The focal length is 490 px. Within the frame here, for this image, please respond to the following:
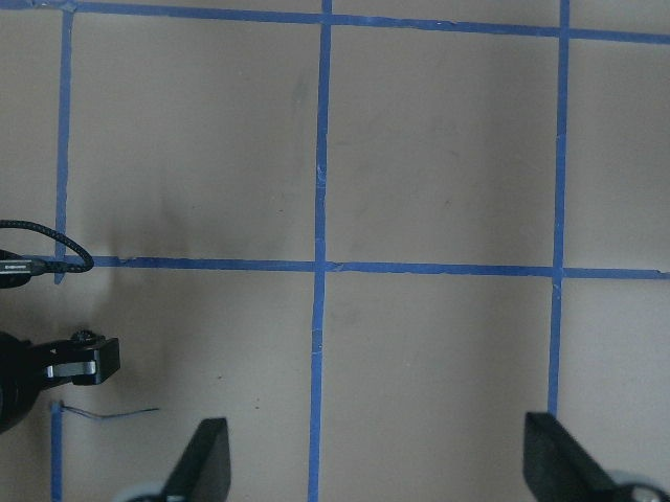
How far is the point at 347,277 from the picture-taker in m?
0.48

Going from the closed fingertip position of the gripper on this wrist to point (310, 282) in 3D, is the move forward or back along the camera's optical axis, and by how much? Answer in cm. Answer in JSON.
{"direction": "forward", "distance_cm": 31.6}

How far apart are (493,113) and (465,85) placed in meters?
0.04

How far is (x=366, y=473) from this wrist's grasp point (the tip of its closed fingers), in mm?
364

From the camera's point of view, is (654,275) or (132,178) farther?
(654,275)

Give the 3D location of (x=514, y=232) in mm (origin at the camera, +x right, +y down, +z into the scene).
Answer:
(177, -18, 486)

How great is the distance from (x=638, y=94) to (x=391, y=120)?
0.832ft

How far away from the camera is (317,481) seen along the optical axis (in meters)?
0.48

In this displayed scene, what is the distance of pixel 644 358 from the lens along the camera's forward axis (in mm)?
496

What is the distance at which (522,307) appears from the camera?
48.9cm

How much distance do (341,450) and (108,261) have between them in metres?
0.29

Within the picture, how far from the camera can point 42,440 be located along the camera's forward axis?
46.6cm

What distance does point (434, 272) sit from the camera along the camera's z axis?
48.3 cm

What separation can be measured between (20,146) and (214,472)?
452mm

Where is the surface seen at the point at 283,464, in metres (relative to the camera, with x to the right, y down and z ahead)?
(-0.053, 0.211, 0.480)

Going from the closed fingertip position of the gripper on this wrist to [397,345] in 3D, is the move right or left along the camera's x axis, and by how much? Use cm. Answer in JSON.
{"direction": "right", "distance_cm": 4.8}

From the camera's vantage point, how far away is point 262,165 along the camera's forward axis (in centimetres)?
47.1

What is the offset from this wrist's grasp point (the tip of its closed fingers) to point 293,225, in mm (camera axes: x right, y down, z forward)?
(-54, -83, 314)

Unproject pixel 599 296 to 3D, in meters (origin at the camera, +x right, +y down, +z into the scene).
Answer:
(0.265, 0.046, 0.493)

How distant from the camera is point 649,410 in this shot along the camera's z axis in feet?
1.63

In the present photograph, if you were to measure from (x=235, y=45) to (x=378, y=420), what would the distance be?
15.43 inches

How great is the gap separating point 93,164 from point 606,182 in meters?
0.50

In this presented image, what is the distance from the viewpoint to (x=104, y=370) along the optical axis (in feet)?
1.24

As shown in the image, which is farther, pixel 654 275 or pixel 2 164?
pixel 654 275
